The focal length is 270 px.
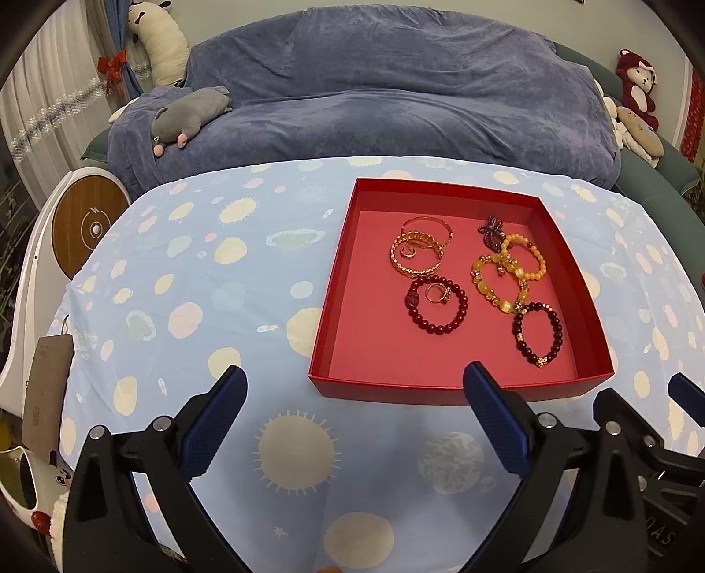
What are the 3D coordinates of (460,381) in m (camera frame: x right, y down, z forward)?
(0.088, 0.078, 0.200)

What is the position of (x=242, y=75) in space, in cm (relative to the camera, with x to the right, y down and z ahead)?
(-57.6, -110.5, 100.7)

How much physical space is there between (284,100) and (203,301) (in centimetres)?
117.7

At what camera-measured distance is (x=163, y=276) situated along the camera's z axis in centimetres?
30.3

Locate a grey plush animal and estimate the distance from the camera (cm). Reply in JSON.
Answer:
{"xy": [190, 112], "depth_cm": 78.0}

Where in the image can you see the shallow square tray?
(458,389)

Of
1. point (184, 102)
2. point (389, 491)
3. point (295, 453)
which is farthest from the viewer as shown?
point (184, 102)

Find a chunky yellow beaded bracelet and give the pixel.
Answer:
(495, 282)

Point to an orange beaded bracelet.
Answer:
[524,258]

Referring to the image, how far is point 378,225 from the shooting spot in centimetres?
32.4

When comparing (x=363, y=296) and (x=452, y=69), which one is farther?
(x=452, y=69)

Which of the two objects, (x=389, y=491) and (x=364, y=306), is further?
(x=364, y=306)

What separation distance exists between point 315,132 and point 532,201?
2.377 ft

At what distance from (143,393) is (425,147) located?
0.924 meters

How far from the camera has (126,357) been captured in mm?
227

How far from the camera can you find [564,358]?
19.6 cm

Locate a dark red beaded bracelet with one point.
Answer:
(437, 303)

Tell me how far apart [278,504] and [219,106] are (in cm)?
137.5

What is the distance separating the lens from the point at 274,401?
202 millimetres

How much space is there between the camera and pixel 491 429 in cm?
8.1

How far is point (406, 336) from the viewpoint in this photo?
0.231 m

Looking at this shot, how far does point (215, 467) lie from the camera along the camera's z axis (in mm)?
164
